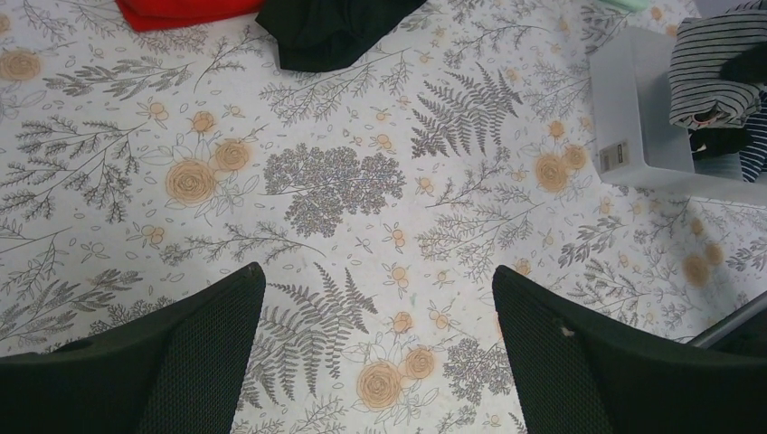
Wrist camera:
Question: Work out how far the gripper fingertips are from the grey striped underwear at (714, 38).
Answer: Measured at the fingertips, my distance to the grey striped underwear at (714, 38) is 39.7 cm.

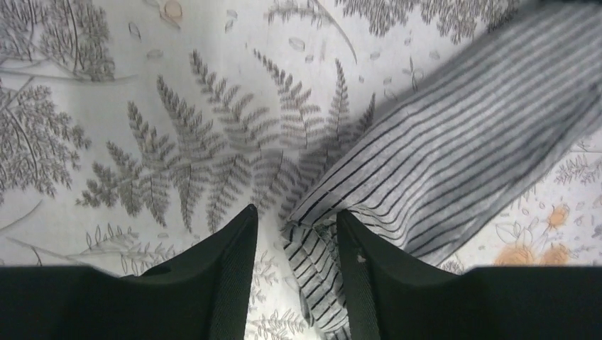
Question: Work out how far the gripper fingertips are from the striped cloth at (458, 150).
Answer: Measured at the fingertips, my distance to the striped cloth at (458, 150) is 10.6 cm.

